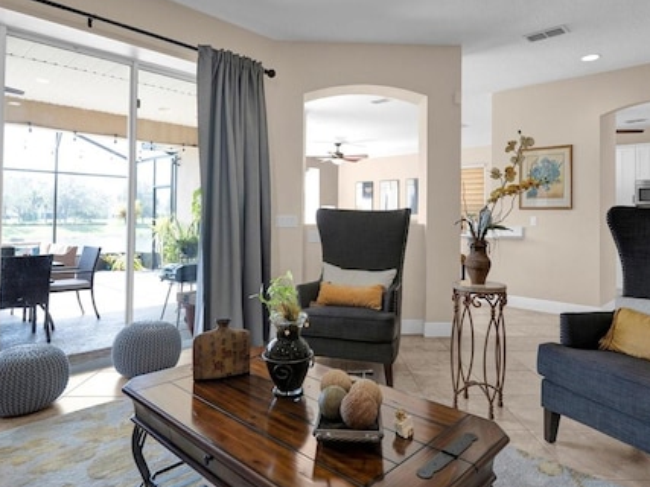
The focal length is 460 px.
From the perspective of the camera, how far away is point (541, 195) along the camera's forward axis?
554cm

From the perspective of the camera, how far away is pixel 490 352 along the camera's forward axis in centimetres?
385

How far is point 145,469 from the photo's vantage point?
1754 mm

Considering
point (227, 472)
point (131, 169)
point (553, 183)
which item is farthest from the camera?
point (553, 183)

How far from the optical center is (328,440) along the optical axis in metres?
1.29

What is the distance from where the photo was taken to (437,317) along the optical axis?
439 cm

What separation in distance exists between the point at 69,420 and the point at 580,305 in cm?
513

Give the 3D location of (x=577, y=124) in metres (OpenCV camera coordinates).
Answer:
(2.93, -1.39, 5.21)

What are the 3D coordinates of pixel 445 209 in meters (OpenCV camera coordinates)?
(1.15, -0.33, 4.35)

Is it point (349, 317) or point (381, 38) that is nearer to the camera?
point (349, 317)

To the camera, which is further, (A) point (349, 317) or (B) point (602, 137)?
(B) point (602, 137)

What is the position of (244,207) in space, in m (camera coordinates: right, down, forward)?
(-0.67, -0.30, 3.79)

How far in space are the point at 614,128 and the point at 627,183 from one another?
226 centimetres

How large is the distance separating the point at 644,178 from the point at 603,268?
9.25ft

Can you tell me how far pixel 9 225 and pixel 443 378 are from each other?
314 centimetres

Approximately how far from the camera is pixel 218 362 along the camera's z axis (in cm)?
181

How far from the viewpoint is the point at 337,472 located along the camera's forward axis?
3.81ft

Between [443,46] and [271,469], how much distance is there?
4.16m

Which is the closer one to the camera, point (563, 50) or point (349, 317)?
point (349, 317)

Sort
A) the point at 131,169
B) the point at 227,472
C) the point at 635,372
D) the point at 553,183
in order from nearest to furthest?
the point at 227,472 → the point at 635,372 → the point at 131,169 → the point at 553,183

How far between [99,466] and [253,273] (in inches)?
75.7

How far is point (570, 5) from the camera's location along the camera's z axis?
3440 millimetres

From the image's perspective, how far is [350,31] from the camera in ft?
13.1
